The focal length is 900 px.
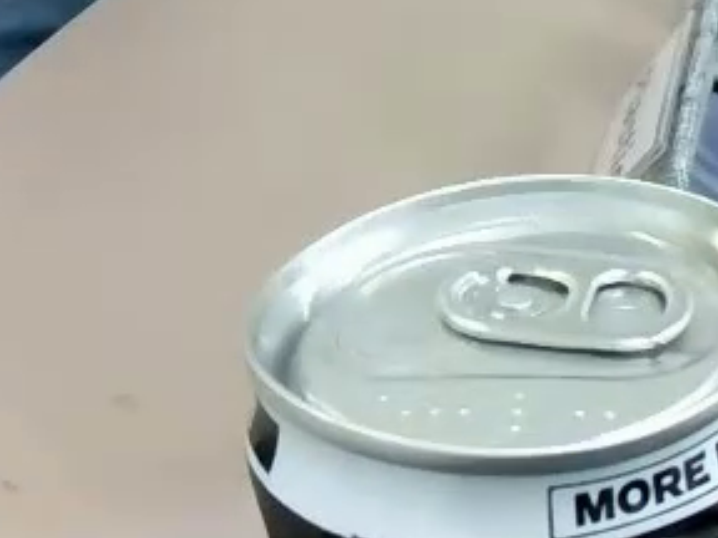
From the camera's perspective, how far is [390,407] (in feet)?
0.327

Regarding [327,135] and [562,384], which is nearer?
[562,384]

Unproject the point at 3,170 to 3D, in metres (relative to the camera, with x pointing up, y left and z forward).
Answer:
(0.051, 0.186, 0.446)

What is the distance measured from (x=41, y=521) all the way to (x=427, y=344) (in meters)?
0.265

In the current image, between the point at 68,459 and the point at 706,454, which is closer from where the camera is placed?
the point at 706,454

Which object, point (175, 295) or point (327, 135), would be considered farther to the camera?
point (327, 135)

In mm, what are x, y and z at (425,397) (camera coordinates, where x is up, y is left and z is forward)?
(-14, -7, 100)

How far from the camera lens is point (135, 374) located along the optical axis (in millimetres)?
369

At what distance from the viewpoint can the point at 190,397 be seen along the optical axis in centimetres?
36.5

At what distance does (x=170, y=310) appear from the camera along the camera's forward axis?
0.394 metres

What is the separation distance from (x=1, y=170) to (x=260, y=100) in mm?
147

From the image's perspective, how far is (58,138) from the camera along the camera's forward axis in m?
0.464

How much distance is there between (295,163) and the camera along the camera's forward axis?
46.1 cm

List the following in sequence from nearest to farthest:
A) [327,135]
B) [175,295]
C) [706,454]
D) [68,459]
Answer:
[706,454] → [68,459] → [175,295] → [327,135]

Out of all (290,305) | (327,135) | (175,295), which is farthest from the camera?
(327,135)

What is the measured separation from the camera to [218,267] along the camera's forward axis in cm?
41.2

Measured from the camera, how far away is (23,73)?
19.74 inches

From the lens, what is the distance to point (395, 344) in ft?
0.360

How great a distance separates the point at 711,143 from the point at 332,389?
0.454m

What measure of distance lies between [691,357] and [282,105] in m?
0.416

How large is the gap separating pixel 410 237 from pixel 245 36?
439mm

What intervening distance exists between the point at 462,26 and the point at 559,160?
0.134m

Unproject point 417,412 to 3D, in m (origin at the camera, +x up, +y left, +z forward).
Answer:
(-0.016, -0.006, 0.098)
